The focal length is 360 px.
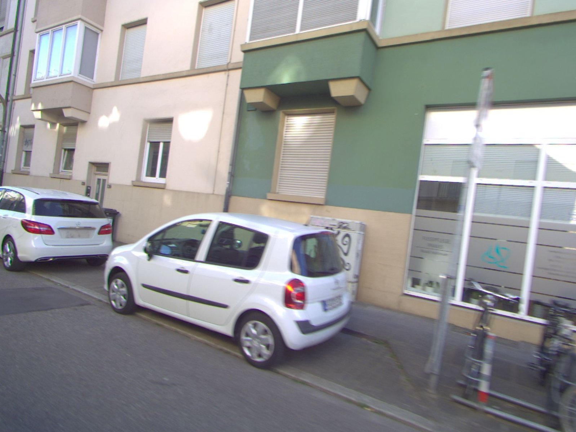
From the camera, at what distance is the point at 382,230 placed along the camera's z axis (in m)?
7.10

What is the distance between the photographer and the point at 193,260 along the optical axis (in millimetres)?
4569

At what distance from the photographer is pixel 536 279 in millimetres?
5873

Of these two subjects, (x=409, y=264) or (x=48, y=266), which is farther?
(x=48, y=266)

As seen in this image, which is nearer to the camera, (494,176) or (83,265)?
(494,176)

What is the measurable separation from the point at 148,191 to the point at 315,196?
5.74m

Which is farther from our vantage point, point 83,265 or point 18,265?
point 83,265

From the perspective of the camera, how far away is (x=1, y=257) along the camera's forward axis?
276 inches

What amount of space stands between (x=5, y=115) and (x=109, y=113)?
745cm

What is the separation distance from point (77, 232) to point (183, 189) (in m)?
3.57

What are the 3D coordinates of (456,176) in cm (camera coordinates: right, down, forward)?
(321, -72, 672)

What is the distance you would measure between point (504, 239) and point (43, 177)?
1650 cm

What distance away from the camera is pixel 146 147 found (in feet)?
38.5

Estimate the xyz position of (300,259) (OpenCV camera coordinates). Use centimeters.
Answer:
(14, 45, 384)

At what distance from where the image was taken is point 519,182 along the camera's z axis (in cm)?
611

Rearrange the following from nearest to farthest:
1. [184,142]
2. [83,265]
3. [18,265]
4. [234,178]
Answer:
1. [18,265]
2. [83,265]
3. [234,178]
4. [184,142]

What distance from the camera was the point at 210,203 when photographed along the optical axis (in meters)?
9.71

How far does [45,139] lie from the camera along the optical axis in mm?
15076

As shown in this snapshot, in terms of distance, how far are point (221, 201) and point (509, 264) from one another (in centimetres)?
666

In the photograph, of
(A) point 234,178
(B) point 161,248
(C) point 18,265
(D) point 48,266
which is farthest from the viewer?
(A) point 234,178

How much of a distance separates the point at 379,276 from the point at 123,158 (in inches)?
369

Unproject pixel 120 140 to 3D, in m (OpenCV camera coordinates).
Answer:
(-5.69, -2.47, 12.25)

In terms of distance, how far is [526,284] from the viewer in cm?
593
